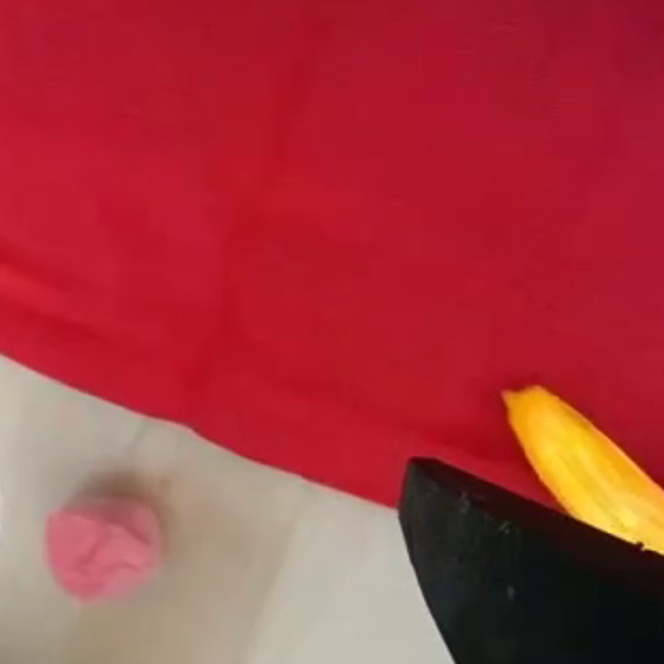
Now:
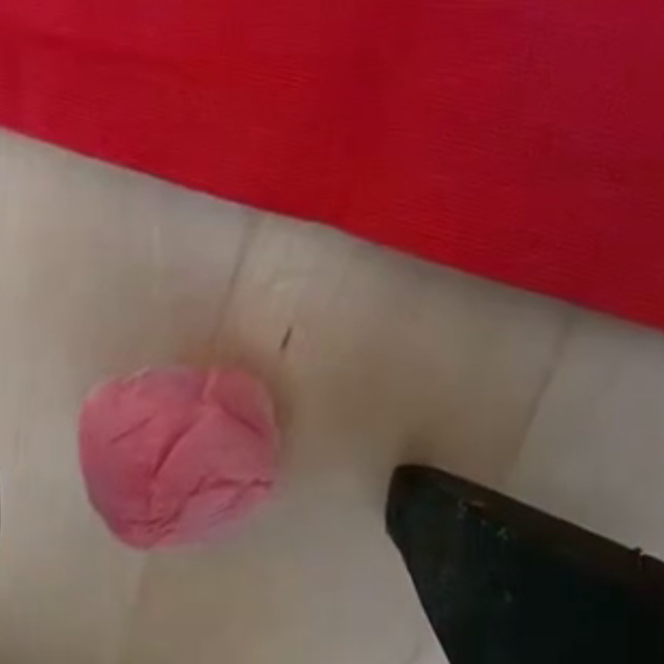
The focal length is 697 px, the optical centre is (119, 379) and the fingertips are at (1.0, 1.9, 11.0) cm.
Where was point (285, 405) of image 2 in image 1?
[163, 525]
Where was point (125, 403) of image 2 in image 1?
[72, 518]
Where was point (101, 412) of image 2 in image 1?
[58, 522]
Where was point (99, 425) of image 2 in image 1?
[57, 530]
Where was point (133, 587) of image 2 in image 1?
[75, 625]
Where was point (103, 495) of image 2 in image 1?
[60, 570]
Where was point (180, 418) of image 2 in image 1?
[104, 529]
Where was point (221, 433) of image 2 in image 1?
[127, 539]
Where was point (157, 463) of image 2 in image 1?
[91, 553]
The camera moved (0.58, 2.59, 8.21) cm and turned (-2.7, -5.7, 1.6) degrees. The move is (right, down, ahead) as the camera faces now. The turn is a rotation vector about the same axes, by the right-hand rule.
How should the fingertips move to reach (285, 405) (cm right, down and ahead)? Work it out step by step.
Match in image 1: (163, 525)
Lens distortion: small
Without the rotation = (163, 525) rotated by (2.7, 5.7, -1.6) degrees = (236, 490)
Disparity in y = 490 - 405 = 85 px
Pixels from centre = 490 - 379 = 111 px
Depth = (focal length * move down - pixels from centre * move ahead) / disparity = (697 * 2.59 - 111 * 8.21) / 85 = (1805.23 - 911.31) / 85 = 893.92 / 85 = 10.5 cm
Right of the camera = (x - centre x) * depth / focal length = (285 - 119) * 10.5 / 697 = 2.5 cm
Down from the camera = (y - centre y) * depth / focal length = (405 - 379) * 10.5 / 697 = 0.4 cm
Offset = (right, down, depth) - fingertips = (2.5, 0.4, 10.5) - (1.0, 1.9, 11.0) = (1.5, -1.5, -0.5) cm
Would the fingertips close on that exact spot? maybe
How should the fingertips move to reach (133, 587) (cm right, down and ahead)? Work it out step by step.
Match in image 1: (75, 625)
Lens distortion: small, but the point shifts too little to triangulate reliably
Depth ≈ 12.7 cm
Right of the camera = (x - centre x) * depth / focal length = (133 - 119) * 12.7 / 697 = 0.3 cm
Down from the camera = (y - centre y) * depth / focal length = (587 - 379) * 12.7 / 697 = 3.8 cm
Offset = (right, down, depth) - fingertips = (0.3, 3.8, 12.7) - (1.0, 1.9, 11.0) = (-0.7, 1.9, 1.7) cm
Would the fingertips close on that exact spot? no
